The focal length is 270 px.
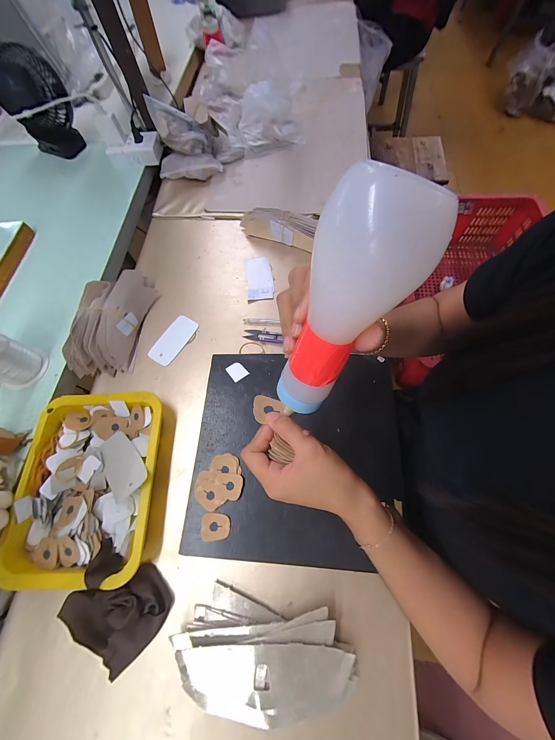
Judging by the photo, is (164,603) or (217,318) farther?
(217,318)

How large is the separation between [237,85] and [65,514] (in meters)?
1.074

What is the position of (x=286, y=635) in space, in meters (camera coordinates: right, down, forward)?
(0.010, 0.311, 0.315)

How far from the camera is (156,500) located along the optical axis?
406mm

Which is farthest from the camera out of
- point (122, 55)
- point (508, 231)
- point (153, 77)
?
point (508, 231)

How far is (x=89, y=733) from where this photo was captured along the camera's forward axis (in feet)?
1.026

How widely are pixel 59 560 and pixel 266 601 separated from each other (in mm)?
282

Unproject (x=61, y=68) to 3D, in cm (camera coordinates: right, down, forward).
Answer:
(-59.8, -83.6, 74.3)

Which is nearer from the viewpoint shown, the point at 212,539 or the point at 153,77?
the point at 212,539

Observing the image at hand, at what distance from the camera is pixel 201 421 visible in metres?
0.429

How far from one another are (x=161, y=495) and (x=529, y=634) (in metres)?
0.422

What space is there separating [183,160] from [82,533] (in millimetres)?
782

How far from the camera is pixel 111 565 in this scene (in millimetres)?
347

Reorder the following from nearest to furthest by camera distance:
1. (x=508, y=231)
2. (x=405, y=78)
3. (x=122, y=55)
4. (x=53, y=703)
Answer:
(x=53, y=703), (x=122, y=55), (x=508, y=231), (x=405, y=78)

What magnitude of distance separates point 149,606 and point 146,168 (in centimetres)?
88.7

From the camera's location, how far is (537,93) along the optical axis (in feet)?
5.581

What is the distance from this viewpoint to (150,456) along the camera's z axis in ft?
1.315

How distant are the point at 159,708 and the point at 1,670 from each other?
0.210 meters

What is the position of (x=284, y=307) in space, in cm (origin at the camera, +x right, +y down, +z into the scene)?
(0.6, -5.3, 22.6)

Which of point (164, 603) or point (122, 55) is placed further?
point (122, 55)

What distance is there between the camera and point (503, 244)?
969 millimetres

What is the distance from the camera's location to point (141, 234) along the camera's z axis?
110.2cm

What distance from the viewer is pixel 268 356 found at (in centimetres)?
46.2
